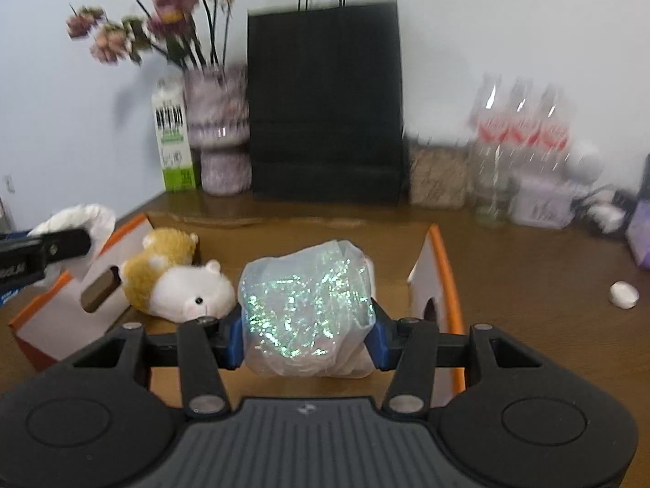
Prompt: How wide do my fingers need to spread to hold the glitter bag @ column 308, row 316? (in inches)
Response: Roughly 1.8 in.

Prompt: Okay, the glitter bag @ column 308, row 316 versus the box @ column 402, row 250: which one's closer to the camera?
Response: The glitter bag.

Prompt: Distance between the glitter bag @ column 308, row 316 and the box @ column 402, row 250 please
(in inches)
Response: Roughly 9.4 in.

